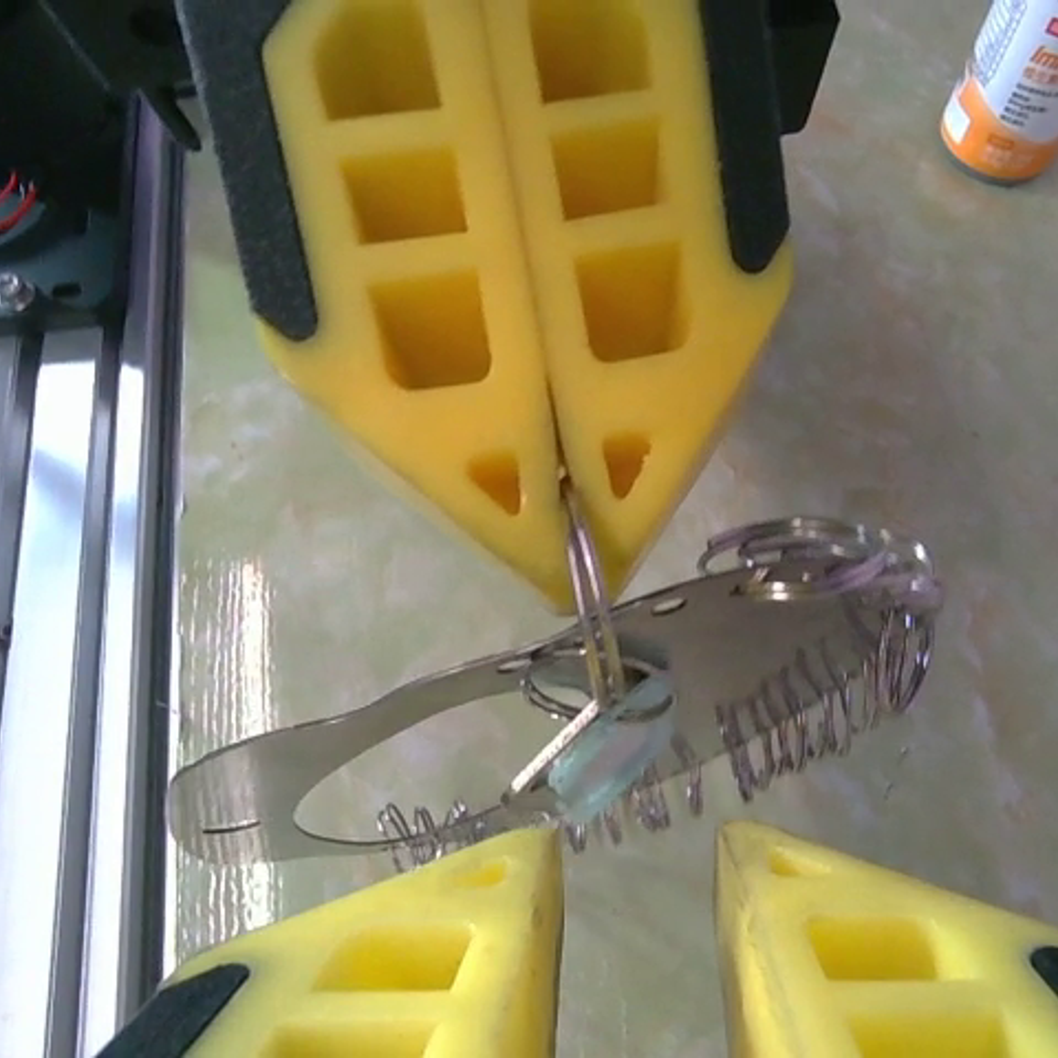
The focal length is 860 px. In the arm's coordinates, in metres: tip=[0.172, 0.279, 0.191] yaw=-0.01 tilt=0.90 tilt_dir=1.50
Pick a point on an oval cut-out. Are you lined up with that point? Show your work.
Oval cut-out: at (355, 761)
Spot straight below the gripper: (598, 928)
Gap right in the picture ≈ -0.075 m
Gap up in the picture ≈ 0.048 m
Picture right, in the arm's axes = (cos(yaw), sin(yaw)) = (cos(-0.01), sin(-0.01)) = (1.000, -0.010)
Picture up, in the arm's axes = (-sin(yaw), cos(yaw)) = (0.010, 1.000)
Move = gap right × picture right + gap up × picture up = -0.075 × (1.000, -0.010) + 0.048 × (0.010, 1.000) = (-0.075, 0.049) m
Goal = tip + move = (0.172, 0.279) + (-0.075, 0.049) = (0.097, 0.328) m
Distance to move = √((-0.075)² + 0.049²) = 0.090 m
Lined up (within 0.02 m)? 0.090 ≥ 0.02, so no
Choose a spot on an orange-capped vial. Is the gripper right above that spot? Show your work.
Orange-capped vial: at (1037, 76)
Spot straight below the gripper: (598, 928)
Gap right in the picture ≈ 0.173 m
Gap up in the picture ≈ 0.297 m
Picture right, in the arm's axes = (cos(yaw), sin(yaw)) = (cos(-0.01), sin(-0.01)) = (1.000, -0.010)
Picture up, in the arm's axes = (-sin(yaw), cos(yaw)) = (0.010, 1.000)
Move = gap right × picture right + gap up × picture up = 0.173 × (1.000, -0.010) + 0.297 × (0.010, 1.000) = (0.176, 0.295) m
Goal = tip + move = (0.172, 0.279) + (0.176, 0.295) = (0.348, 0.574) m
Distance to move = √(0.176² + 0.295²) = 0.344 m
Lined up (within 0.02 m)? 0.344 ≥ 0.02, so no
